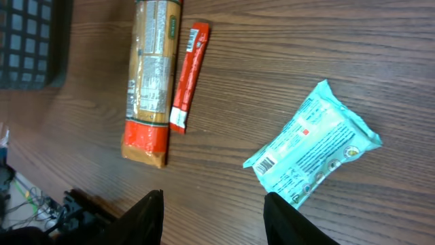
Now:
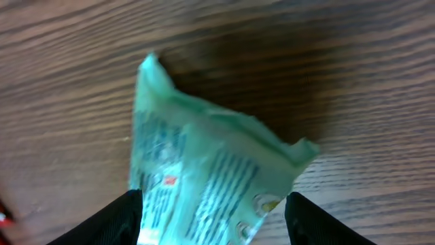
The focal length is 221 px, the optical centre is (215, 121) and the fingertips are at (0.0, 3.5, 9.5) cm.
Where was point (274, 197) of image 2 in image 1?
[356, 149]
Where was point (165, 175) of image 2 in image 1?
[305, 128]
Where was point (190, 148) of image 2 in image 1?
[324, 119]
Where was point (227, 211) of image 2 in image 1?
[326, 155]
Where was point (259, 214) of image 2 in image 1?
[346, 155]
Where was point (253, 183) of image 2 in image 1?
[349, 141]
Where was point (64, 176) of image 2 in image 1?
[235, 118]
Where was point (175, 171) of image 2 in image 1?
[311, 127]
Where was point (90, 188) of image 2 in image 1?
[245, 129]
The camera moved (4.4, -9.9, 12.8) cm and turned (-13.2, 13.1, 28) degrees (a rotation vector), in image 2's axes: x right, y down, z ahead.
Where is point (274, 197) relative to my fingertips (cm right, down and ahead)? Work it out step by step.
Match in image 1: (356, 149)
Lens distortion: small
Without the rotation = (356, 149) rotated by (13.2, -13.1, -28) degrees = (283, 47)
Shift in y = 47 - 197 = -150 px
Pixels from centre = 47 - 121 = -74 px
Depth = (focal length × move down - pixels from centre × move ahead) / shift = (221 × (-9.9) - (-74) × 12.8) / (-150) = (-2187.9 - (-947.2)) / (-150) = -1240.7 / (-150) = 8.3 cm
Right of the camera = (x - centre x) × depth / focal length = (274 - 215) × 8.3 / 221 = 2.2 cm
Down from the camera = (y - centre y) × depth / focal length = (197 - 121) × 8.3 / 221 = 2.9 cm
Offset = (right, down, depth) - fingertips = (2.2, 2.9, 8.3) - (0.0, 3.5, 9.5) = (2.2, -0.6, -1.2) cm
Is that point where the fingertips would close? maybe
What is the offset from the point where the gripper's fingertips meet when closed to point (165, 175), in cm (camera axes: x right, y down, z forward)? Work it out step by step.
Match in image 1: (305, 128)
Lens distortion: small
Without the rotation = (305, 128) rotated by (13.2, -13.1, -28) degrees = (235, 49)
Shift in y = 49 - 175 = -126 px
Pixels from centre = 49 - 121 = -72 px
Depth = (focal length × move down - pixels from centre × move ahead) / shift = (221 × (-9.9) - (-72) × 12.8) / (-126) = (-2187.9 - (-921.6)) / (-126) = -1266.3 / (-126) = 10.0 cm
Right of the camera = (x - centre x) × depth / focal length = (165 - 215) × 10.0 / 221 = -2.3 cm
Down from the camera = (y - centre y) × depth / focal length = (175 - 121) × 10.0 / 221 = 2.4 cm
Offset = (right, down, depth) - fingertips = (-2.3, 2.4, 10.0) - (0.0, 3.5, 9.5) = (-2.3, -1.1, 0.5) cm
Is that point where the fingertips would close? maybe
